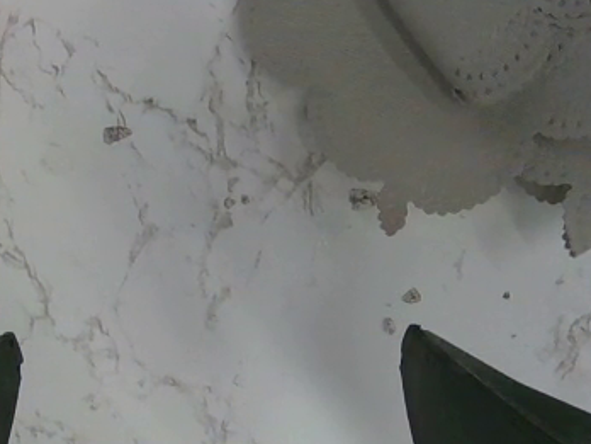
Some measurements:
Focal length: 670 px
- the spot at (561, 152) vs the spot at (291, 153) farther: spot at (291, 153)
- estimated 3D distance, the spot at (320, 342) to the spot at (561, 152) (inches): 3.6
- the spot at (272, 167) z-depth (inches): 8.4
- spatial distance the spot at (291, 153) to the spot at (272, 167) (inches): 0.3
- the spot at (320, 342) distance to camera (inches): 8.6
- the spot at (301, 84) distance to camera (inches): 8.0
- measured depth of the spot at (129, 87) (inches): 8.6
